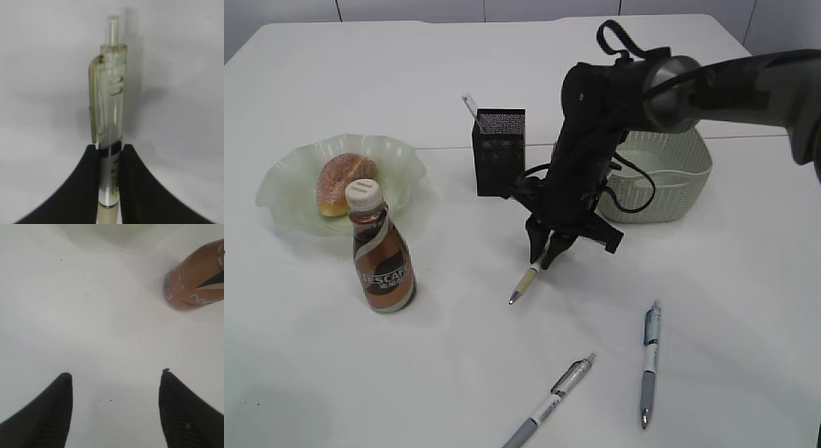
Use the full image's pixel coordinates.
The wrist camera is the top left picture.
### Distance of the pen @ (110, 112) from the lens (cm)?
10 centimeters

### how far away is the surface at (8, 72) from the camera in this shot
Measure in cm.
13 centimeters

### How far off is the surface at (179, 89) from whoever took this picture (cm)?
11 centimeters

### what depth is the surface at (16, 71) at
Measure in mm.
125 millimeters

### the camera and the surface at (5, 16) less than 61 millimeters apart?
no

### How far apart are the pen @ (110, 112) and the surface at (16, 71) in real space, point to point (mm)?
63 millimeters

